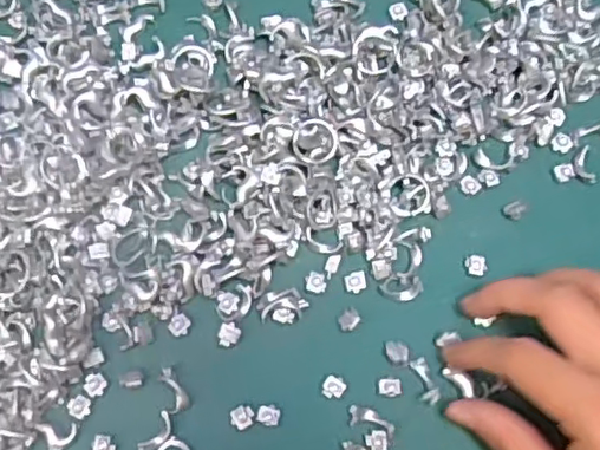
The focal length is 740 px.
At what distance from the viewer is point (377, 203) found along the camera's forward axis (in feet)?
1.101

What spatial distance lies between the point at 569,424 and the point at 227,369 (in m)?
0.137

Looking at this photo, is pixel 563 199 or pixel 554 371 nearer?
pixel 554 371

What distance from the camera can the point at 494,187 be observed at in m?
0.349

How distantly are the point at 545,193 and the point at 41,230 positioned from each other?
23.0 centimetres

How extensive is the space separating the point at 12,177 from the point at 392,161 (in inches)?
6.83

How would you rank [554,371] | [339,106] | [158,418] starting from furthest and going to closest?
[339,106], [158,418], [554,371]

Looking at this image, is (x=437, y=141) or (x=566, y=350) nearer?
(x=566, y=350)

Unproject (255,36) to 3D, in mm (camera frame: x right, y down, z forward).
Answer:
(-22, -93, 364)

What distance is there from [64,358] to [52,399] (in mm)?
18

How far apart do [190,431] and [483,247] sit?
0.502ft

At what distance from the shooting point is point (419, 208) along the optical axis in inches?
13.39

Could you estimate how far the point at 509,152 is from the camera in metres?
0.353

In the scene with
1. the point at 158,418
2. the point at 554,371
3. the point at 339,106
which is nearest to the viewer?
the point at 554,371

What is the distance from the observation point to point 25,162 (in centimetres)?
33.0

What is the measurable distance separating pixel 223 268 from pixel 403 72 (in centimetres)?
12.9

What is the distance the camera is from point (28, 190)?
325 millimetres

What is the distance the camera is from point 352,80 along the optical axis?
1.168ft

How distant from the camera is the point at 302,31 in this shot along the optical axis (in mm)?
364

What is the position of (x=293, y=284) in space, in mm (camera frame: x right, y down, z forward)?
(-3, 26, 329)

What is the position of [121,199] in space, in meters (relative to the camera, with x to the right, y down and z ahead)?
(-0.081, -0.012, 0.332)

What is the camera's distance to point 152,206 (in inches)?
13.24
